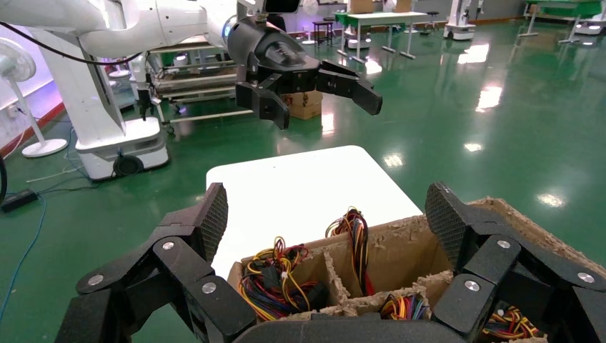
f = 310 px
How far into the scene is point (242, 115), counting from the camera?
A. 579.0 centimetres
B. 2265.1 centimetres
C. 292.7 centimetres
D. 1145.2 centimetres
C.
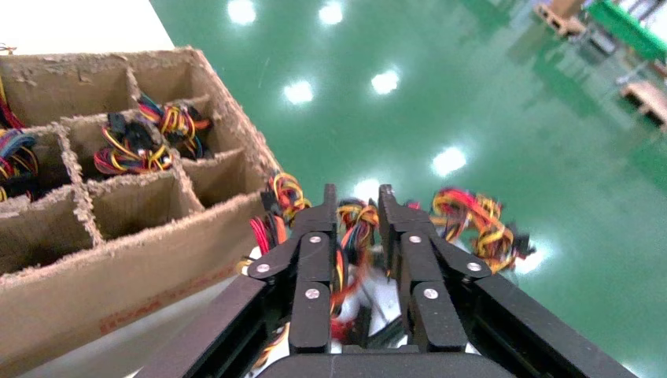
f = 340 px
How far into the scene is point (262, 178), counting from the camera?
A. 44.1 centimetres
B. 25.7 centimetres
A.
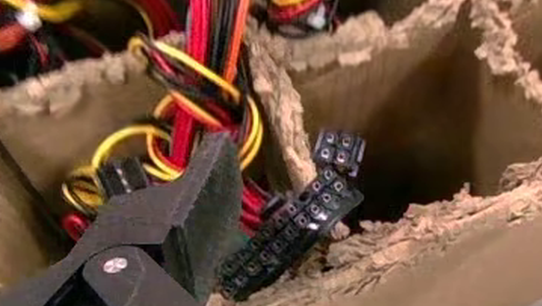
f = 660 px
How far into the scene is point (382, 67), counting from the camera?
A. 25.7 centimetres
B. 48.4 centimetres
A.
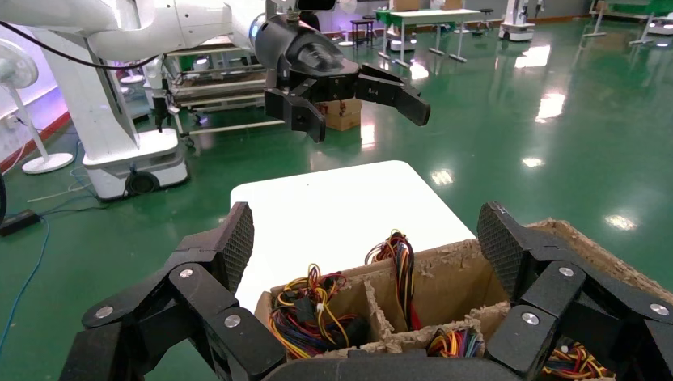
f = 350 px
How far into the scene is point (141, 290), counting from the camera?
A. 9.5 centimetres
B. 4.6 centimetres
A.
